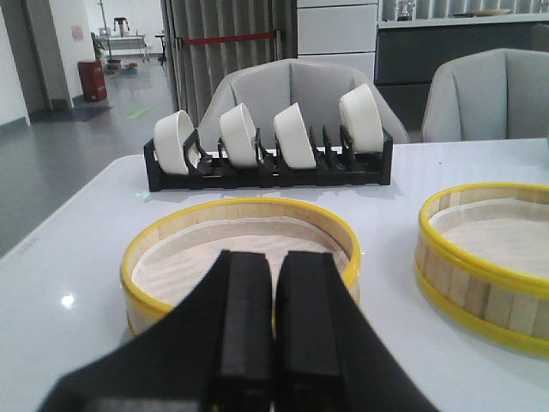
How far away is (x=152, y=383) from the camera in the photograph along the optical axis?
6.3cm

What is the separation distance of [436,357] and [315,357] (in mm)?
322

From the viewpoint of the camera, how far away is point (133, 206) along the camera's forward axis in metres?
0.66

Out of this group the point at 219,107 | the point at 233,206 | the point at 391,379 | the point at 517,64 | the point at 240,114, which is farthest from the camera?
the point at 517,64

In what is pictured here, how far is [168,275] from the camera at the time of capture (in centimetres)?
42.4

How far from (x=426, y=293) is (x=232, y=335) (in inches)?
14.94

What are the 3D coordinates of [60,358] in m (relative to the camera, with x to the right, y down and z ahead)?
(-0.184, 0.147, 0.364)

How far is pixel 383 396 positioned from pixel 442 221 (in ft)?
1.49

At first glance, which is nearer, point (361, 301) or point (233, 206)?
point (361, 301)

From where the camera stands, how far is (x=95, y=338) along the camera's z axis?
38.6 centimetres

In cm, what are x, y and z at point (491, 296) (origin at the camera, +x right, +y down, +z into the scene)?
(18.0, 9.1, 35.3)

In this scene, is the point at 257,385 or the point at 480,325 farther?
the point at 480,325

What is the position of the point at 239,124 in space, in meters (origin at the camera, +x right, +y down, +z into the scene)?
(-0.059, -0.102, 0.693)

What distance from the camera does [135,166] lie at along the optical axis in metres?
0.84

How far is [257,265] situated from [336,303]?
2.5cm

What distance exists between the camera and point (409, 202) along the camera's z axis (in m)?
0.64

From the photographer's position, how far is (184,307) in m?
0.09

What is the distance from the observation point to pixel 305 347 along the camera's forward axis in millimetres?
78

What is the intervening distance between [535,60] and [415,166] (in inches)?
20.56

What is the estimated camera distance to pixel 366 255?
501 mm

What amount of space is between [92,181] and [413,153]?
61.7 centimetres

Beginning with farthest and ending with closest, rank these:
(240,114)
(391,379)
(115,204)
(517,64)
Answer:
(517,64)
(240,114)
(115,204)
(391,379)

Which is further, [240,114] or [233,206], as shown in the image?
[240,114]
